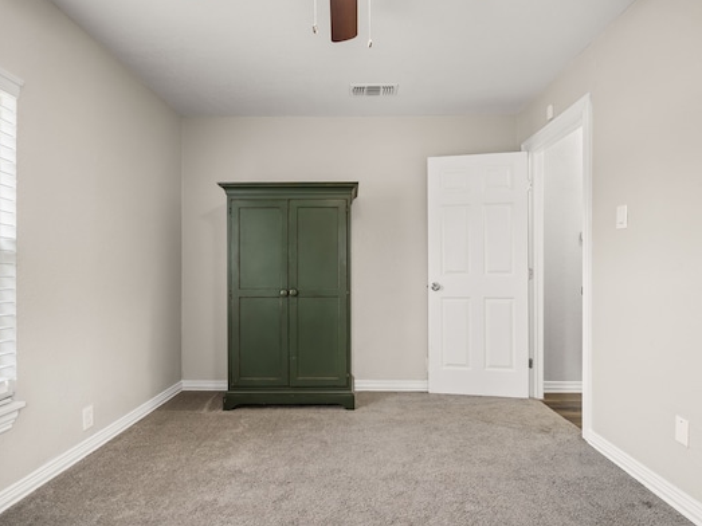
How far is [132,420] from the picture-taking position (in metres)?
2.94

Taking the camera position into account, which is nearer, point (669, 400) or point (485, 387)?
point (669, 400)

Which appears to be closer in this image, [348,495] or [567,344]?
[348,495]

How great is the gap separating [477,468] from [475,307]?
158cm

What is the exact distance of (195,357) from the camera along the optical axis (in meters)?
3.86

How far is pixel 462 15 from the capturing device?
235 cm

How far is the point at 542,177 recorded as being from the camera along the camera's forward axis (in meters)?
3.61

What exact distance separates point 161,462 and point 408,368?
7.13 ft

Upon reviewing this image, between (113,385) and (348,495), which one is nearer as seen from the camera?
(348,495)

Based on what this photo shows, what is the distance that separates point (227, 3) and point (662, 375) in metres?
2.85

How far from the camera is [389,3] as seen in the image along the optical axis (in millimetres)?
2241

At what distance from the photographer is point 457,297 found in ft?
12.1

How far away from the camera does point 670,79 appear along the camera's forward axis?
202cm

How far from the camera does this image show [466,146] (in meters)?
3.89

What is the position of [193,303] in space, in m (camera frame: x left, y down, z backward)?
(1.43, 0.38, -3.87)

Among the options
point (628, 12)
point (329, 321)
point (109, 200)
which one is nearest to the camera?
point (628, 12)

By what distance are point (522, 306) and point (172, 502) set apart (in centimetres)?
288

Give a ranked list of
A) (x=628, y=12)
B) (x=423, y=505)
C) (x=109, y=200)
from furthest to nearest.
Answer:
(x=109, y=200) → (x=628, y=12) → (x=423, y=505)

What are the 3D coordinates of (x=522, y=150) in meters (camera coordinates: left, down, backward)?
(-1.49, -0.97, -3.72)

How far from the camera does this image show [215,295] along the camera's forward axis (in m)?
3.86

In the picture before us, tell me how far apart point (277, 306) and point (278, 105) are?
5.54ft

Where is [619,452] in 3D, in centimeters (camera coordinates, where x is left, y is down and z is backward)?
(-149, 105, -236)

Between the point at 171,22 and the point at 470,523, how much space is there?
2.93m
